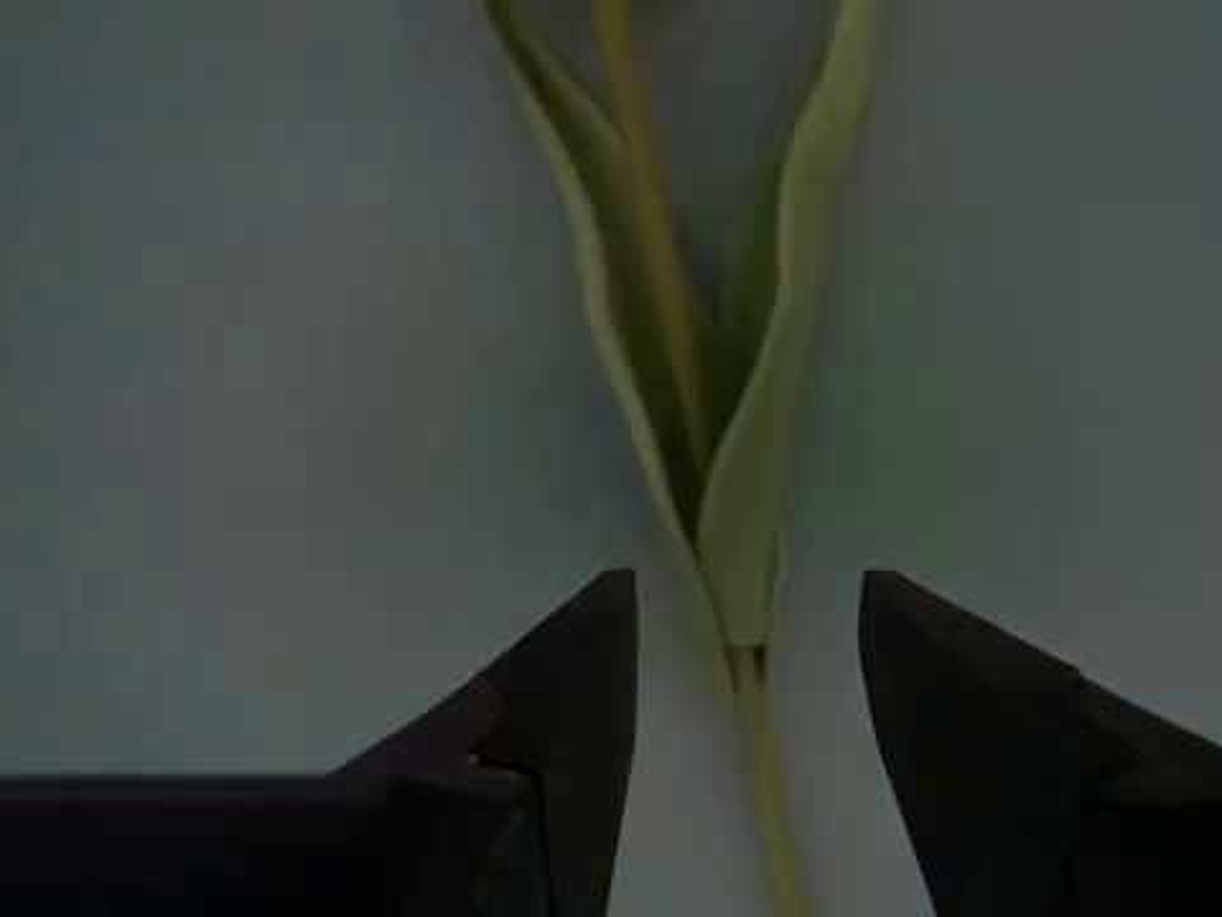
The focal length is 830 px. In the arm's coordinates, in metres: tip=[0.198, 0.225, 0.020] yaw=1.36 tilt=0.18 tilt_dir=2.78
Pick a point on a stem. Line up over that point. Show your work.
Stem: at (757, 757)
Spot straight below the gripper: (738, 565)
Offset right in the picture ≈ 0.004 m
Offset up in the picture ≈ -0.036 m
Picture right, in the arm's axes = (cos(yaw), sin(yaw)) = (cos(1.36), sin(1.36)) = (0.209, 0.978)
Picture up, in the arm's axes = (-sin(yaw), cos(yaw)) = (-0.978, 0.209)
Move = offset right * picture right + offset up * picture up = 0.004 * (0.209, 0.978) + (-0.036) * (-0.978, 0.209) = (0.036, -0.004) m
Goal = tip + move = (0.198, 0.225) + (0.036, -0.004) = (0.234, 0.221) m
Length of the move = sqrt(0.036^2 + (-0.004)^2) = 0.036 m
Lined up to begin with (within 0.02 m)? 0.036 >= 0.02, so no
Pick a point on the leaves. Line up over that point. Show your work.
Leaves: at (724, 383)
Spot straight below the gripper: (738, 565)
Offset right in the picture ≈ -0.003 m
Offset up in the picture ≈ 0.028 m
Picture right, in the arm's axes = (cos(yaw), sin(yaw)) = (cos(1.36), sin(1.36)) = (0.209, 0.978)
Picture up, in the arm's axes = (-sin(yaw), cos(yaw)) = (-0.978, 0.209)
Move = offset right * picture right + offset up * picture up = -0.003 * (0.209, 0.978) + 0.028 * (-0.978, 0.209) = (-0.028, 0.003) m
Goal = tip + move = (0.198, 0.225) + (-0.028, 0.003) = (0.170, 0.228) m
Length of the move = sqrt((-0.028)^2 + 0.003^2) = 0.028 m
Lined up to begin with (within 0.02 m)? 0.028 >= 0.02, so no
